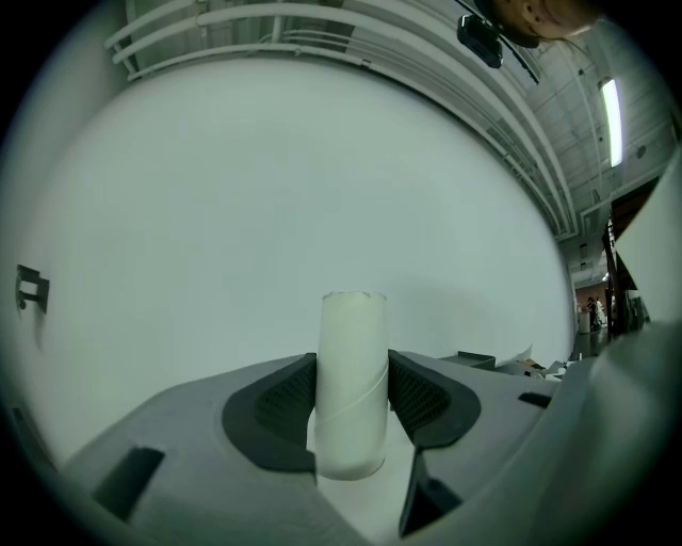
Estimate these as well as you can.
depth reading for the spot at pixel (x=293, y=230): 24.8 cm
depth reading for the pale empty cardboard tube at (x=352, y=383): 8.8 cm
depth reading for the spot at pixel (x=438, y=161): 45.2 cm
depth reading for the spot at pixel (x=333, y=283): 24.5 cm
